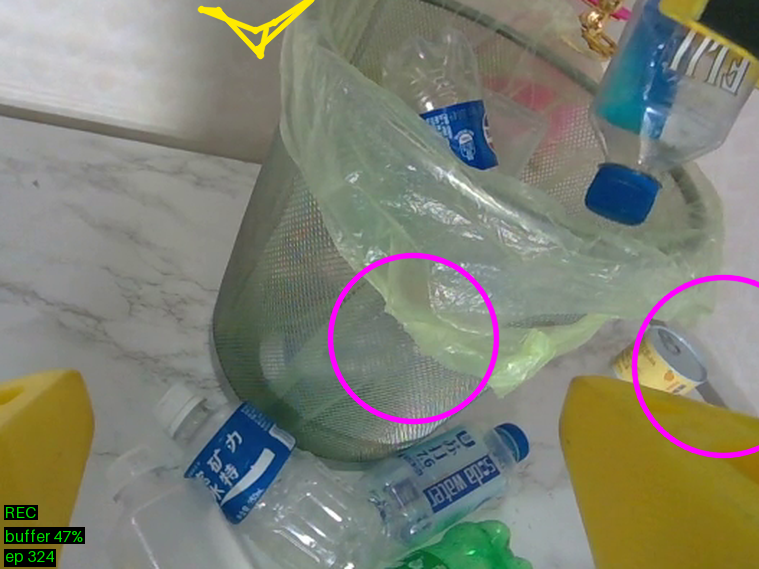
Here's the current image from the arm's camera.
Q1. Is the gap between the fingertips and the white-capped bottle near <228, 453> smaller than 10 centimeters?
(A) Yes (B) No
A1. (B)

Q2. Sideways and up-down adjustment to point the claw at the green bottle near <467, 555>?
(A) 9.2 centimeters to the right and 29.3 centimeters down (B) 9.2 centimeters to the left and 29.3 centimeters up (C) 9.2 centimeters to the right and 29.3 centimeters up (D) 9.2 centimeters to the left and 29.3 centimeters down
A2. (A)

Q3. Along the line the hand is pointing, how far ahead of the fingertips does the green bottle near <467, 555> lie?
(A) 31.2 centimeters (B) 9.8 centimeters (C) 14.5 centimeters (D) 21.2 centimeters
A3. (C)

